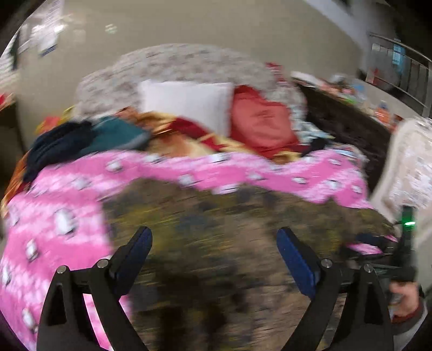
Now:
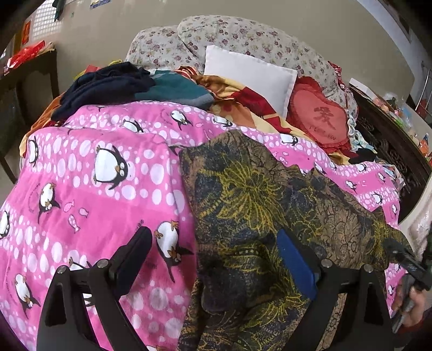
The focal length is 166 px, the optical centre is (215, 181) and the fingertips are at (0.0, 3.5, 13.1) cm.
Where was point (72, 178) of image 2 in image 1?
[45, 233]
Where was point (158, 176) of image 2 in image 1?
[96, 224]
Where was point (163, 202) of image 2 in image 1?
[100, 243]
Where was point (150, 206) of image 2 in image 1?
[94, 246]
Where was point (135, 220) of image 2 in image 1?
[88, 257]
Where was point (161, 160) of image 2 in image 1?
[96, 212]
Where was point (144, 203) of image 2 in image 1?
[91, 244]
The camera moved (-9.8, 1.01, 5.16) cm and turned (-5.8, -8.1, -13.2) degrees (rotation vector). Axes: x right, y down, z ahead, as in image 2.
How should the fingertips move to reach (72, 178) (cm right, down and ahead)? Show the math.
Match in image 1: (45, 233)
Lens distortion: too large to triangulate
Depth by eye ≈ 15.7 cm
Right of the camera ≈ -18.6 cm
Down from the camera ≈ -0.4 cm
Offset = (right, down, depth) - fingertips = (-18.6, -0.4, 15.7) - (0.0, 3.5, 13.1) = (-18.6, -3.9, 2.6) cm
Would the fingertips close on that exact spot? no
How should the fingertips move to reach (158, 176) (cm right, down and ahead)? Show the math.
Match in image 1: (96, 224)
Lens distortion: too large to triangulate
Depth by eye ≈ 17.2 cm
Right of the camera ≈ -6.1 cm
Down from the camera ≈ -0.5 cm
Offset = (right, down, depth) - fingertips = (-6.1, -0.5, 17.2) - (0.0, 3.5, 13.1) = (-6.1, -4.0, 4.1) cm
Would the fingertips close on that exact spot? no
